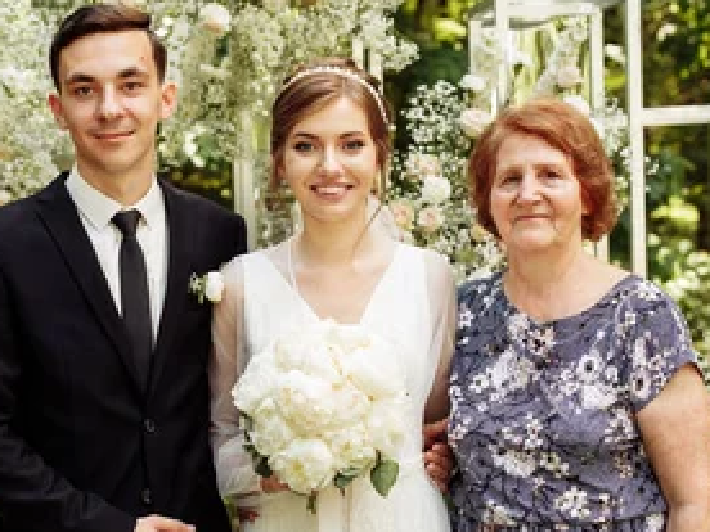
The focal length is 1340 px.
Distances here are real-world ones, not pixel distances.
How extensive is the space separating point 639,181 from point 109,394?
191cm

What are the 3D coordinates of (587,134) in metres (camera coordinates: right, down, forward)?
(0.44, -0.25, 2.59)

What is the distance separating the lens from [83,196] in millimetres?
2618

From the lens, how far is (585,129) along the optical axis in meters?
2.59

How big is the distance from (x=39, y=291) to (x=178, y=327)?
28 centimetres

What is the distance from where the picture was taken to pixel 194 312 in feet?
8.66

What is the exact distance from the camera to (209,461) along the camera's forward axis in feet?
8.71

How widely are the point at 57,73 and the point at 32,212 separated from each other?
0.92 ft

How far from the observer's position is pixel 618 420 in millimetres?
2488

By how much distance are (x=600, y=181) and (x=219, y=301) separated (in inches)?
30.7

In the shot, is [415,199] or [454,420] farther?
[415,199]

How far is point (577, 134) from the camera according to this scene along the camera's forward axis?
8.45 ft

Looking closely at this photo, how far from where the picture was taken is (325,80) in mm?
2659

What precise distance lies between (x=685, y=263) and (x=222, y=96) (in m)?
4.09

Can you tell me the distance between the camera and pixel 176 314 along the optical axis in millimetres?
2607

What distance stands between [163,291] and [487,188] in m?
0.67

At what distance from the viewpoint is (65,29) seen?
2.61m

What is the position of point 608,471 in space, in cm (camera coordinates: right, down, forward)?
(47, 38, 251)

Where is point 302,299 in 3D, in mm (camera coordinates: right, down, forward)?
(-107, 68, 2714)

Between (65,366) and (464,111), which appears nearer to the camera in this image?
(65,366)

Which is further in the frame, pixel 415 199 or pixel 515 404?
pixel 415 199
